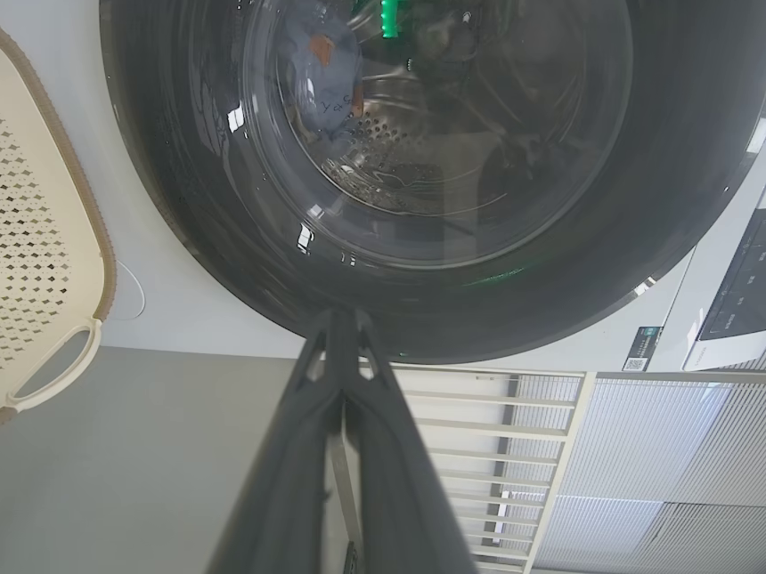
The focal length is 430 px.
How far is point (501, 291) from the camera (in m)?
0.379
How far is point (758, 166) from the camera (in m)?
0.315
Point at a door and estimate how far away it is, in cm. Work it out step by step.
Pixel: (186, 157)
Endpoints: (128, 148), (745, 148)
Size in the image = 745 - 128 = 617 px
Real size ~ 44.1 cm
Depth = focal length * real size / size in the image = 430 * 44.1 / 617 = 30.7 cm
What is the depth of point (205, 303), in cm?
48.3
